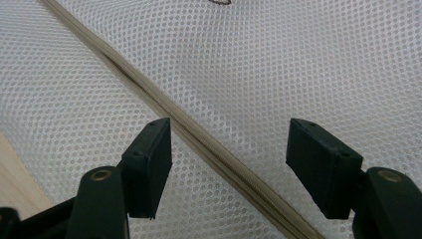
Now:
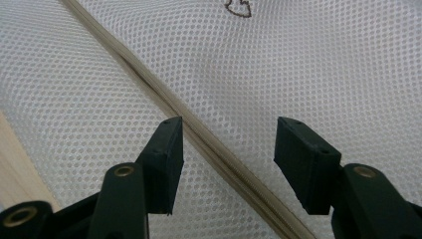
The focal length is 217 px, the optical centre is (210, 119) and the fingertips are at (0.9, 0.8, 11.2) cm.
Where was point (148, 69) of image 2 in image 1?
[130, 64]
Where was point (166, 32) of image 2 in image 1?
[145, 25]
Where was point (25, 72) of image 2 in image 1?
[9, 75]
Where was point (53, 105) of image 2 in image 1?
[38, 105]
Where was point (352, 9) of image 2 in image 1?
out of view
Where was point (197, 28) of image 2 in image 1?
[176, 19]
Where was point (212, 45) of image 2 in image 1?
[192, 35]
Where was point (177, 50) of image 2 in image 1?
[157, 42]
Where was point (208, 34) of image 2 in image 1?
[188, 24]
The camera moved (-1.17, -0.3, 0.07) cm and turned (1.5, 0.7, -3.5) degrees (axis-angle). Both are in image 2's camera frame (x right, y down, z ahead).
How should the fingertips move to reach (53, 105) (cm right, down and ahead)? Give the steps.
Same point in image 1: (38, 105)
Lens distortion: small
With the camera's turn undone = (38, 105) rotated by (-1.5, -0.7, 3.5) degrees = (35, 100)
Disparity in x = 35 − 53 = -18 px
Pixels from centre = 35 − 210 = -175 px
Depth = (focal length × move right − pixels from centre × move ahead) ÷ disparity = (217 × (-1.17) − (-175) × 0.07) ÷ (-18) = (-253.89 − (-12.25)) ÷ (-18) = -241.64 ÷ (-18) = 13.4 cm
Right of the camera = (x − centre x) × depth ÷ focal length = (53 − 210) × 13.4 ÷ 217 = -9.7 cm
Down from the camera = (y − centre y) × depth ÷ focal length = (105 − 119) × 13.4 ÷ 217 = -0.9 cm
From the fingertips = (right, down, depth) − fingertips = (-9.7, -0.9, 13.4) − (0.9, 0.8, 11.2) = (-10.6, -1.7, 2.2) cm
Would closing now pinch that exact spot? no
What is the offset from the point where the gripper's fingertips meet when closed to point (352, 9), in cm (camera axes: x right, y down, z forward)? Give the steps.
Same point in image 1: out of view, so can't triangulate
Depth ≈ 17.5 cm
Right of the camera ≈ 11.7 cm
Down from the camera ≈ -9.0 cm
From the fingertips = (right, down, depth) − fingertips = (11.7, -9.0, 17.5) − (0.9, 0.8, 11.2) = (10.8, -9.8, 6.3) cm
Would closing now pinch that exact spot? no
